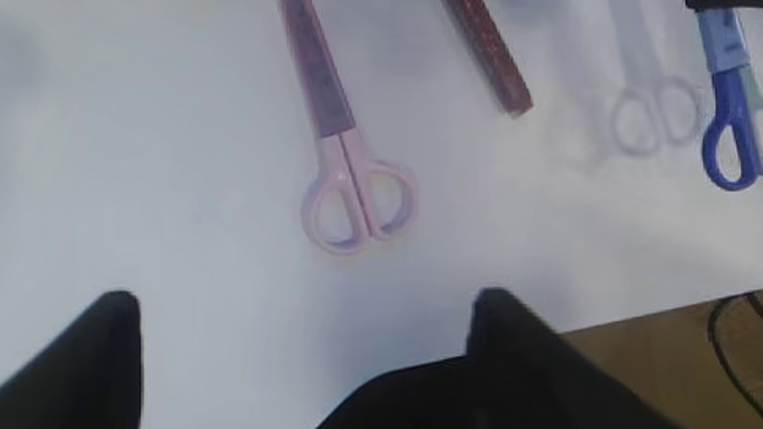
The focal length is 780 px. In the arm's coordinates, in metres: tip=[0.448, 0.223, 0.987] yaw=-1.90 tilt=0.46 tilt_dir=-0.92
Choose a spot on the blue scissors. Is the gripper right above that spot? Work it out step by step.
Blue scissors: pixel (736, 92)
Spot straight below the gripper: (163, 217)
Error right in the image ≈ 0.261 m
Error up in the image ≈ 0.058 m
Image right, in the arm's axes = (cos(yaw), sin(yaw)) = (cos(-1.90), sin(-1.90)) = (-0.323, -0.946)
Image up, in the arm's axes = (-sin(yaw), cos(yaw)) = (0.946, -0.323)
Move = error right × image right + error up × image up = 0.261 × (-0.323, -0.946) + 0.058 × (0.946, -0.323) = (-0.029, -0.266) m
New position = tip + move = (0.448, 0.223) + (-0.029, -0.266) = (0.419, -0.043) m
Length of the move = √((-0.029)² + (-0.266)²) = 0.268 m
Lined up (within 0.02 m)? 0.268 ≥ 0.02, so no
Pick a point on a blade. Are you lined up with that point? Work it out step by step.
Blade: pixel (317, 73)
Spot straight below the gripper: (163, 217)
Error right in the image ≈ 0.067 m
Error up in the image ≈ 0.064 m
Image right, in the arm's axes = (cos(yaw), sin(yaw)) = (cos(-1.90), sin(-1.90)) = (-0.323, -0.946)
Image up, in the arm's axes = (-sin(yaw), cos(yaw)) = (0.946, -0.323)
Move = error right × image right + error up × image up = 0.067 × (-0.323, -0.946) + 0.064 × (0.946, -0.323) = (0.039, -0.084) m
New position = tip + move = (0.448, 0.223) + (0.039, -0.084) = (0.487, 0.139) m
Length of the move = √(0.039² + (-0.084)²) = 0.093 m
Lined up (within 0.02 m)? 0.093 ≥ 0.02, so no
